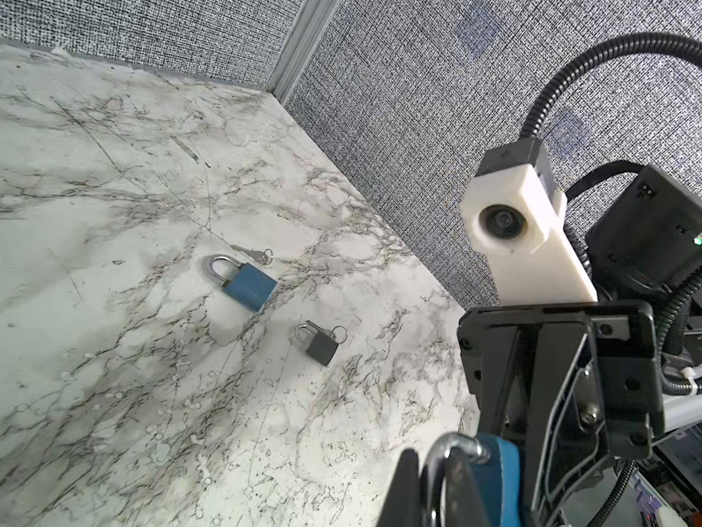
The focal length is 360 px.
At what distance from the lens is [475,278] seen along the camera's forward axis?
2.366 feet

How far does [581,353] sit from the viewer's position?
0.479 ft

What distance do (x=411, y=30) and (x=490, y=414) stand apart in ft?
2.333

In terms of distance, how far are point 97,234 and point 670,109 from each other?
76.9 cm

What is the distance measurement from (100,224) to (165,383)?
162 mm

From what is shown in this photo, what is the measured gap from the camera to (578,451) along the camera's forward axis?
0.146 m

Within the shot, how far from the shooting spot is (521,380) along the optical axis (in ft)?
0.515

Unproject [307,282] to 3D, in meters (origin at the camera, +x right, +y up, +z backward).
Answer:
(-0.049, -0.023, -0.490)

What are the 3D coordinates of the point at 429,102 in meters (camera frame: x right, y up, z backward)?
(0.159, 0.294, -0.685)

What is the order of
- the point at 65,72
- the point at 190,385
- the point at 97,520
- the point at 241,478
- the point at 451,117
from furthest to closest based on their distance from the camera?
1. the point at 451,117
2. the point at 65,72
3. the point at 190,385
4. the point at 241,478
5. the point at 97,520

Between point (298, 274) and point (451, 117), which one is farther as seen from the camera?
point (451, 117)

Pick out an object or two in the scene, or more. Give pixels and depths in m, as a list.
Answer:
- shackle (450, 445): 0.093 m
- small black padlock (318, 344): 0.423 m

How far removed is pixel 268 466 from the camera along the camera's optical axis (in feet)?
1.056

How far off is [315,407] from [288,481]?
0.070m

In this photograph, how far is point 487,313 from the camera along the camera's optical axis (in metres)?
0.192

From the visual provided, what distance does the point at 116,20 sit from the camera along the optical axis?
22.30 inches

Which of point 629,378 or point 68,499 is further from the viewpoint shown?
point 68,499

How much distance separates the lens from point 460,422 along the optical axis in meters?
0.474
